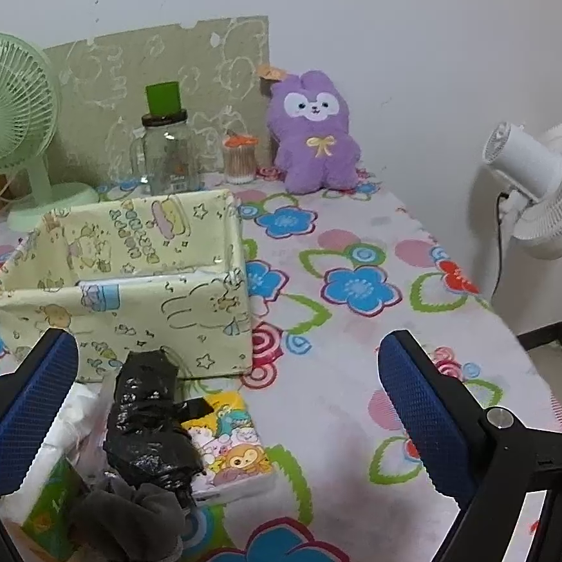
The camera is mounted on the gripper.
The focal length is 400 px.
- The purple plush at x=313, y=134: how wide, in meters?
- 0.131 meters.
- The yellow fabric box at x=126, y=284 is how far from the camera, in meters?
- 0.250 meters.
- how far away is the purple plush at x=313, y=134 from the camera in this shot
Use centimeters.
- 58.6 centimeters.
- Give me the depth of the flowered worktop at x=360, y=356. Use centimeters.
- 29.3 centimeters.
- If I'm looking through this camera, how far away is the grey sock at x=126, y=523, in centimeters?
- 14.3 centimeters.
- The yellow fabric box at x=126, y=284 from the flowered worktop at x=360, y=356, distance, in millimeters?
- 189 millimeters.
